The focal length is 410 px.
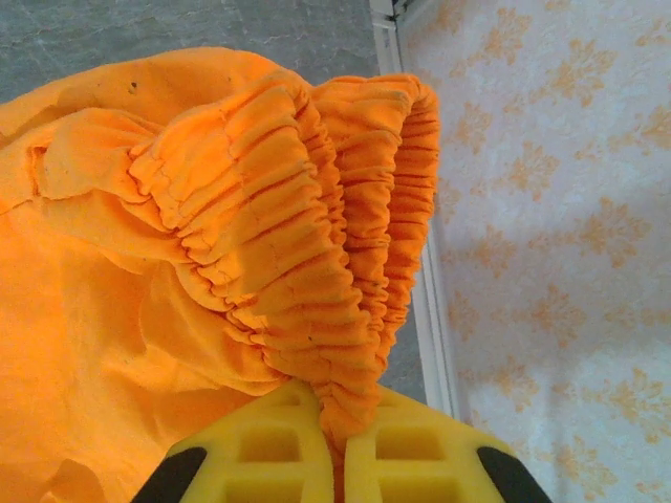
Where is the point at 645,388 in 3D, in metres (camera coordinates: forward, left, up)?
(0.325, -0.244, -0.112)

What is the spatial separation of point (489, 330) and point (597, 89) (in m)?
0.259

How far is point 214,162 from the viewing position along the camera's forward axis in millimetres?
92

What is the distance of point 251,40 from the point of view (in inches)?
14.90

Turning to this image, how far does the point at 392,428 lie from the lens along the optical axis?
0.071 m

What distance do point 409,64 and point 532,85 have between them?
0.182 m

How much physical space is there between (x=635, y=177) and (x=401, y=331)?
24.1 centimetres

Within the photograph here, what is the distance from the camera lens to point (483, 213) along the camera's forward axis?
45.3cm

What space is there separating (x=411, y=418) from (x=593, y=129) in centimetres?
36.2

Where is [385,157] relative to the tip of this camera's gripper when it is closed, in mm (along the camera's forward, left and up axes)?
(4, -10, 57)

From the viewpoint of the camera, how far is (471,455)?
0.061 metres

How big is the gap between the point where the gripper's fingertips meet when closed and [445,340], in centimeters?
43.1

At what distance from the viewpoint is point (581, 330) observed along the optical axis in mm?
367

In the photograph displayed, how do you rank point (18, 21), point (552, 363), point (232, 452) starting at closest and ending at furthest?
1. point (232, 452)
2. point (18, 21)
3. point (552, 363)

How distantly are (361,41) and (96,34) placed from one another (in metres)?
0.253

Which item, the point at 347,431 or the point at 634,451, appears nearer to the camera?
the point at 347,431

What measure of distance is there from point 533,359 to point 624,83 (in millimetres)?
263

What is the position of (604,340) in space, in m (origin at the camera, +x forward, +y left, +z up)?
(0.350, -0.228, -0.079)

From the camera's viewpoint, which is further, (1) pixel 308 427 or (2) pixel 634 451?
(2) pixel 634 451

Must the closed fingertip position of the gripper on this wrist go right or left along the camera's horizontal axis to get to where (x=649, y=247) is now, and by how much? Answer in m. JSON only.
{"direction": "right", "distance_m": 0.239}

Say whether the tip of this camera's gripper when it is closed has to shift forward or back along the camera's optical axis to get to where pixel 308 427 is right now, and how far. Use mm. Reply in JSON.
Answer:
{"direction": "back", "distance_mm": 23}

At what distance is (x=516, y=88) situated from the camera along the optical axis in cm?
40.5

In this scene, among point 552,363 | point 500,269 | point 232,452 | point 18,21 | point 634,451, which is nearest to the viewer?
point 232,452

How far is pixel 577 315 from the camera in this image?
0.369 meters

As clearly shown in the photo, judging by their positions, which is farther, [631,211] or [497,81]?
[497,81]

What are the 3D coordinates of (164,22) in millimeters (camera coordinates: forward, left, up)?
(342, 148, 190)

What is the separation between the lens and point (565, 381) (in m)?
0.384
